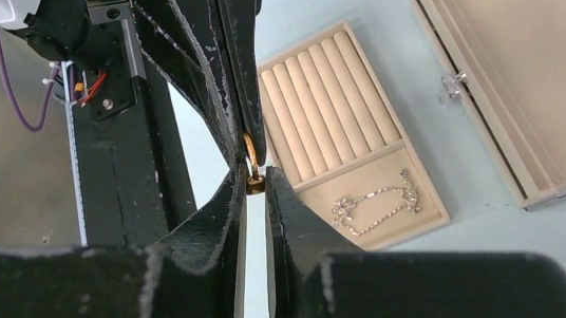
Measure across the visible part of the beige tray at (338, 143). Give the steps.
Physical span ~ 22.8 cm
Edge pixels: (289, 52), (389, 244)
Span in pixels = sqrt((389 - 289)**2 + (244 - 52)**2) = 216 px
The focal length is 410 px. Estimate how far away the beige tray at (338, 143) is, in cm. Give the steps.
Distance = focal length * physical span / span in pixels = 410 * 22.8 / 216 = 43.3 cm
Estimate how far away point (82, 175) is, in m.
0.55
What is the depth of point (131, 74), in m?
0.57
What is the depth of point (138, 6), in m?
0.16
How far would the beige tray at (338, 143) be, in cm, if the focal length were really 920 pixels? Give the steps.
Distance = focal length * physical span / span in pixels = 920 * 22.8 / 216 = 97.1 cm
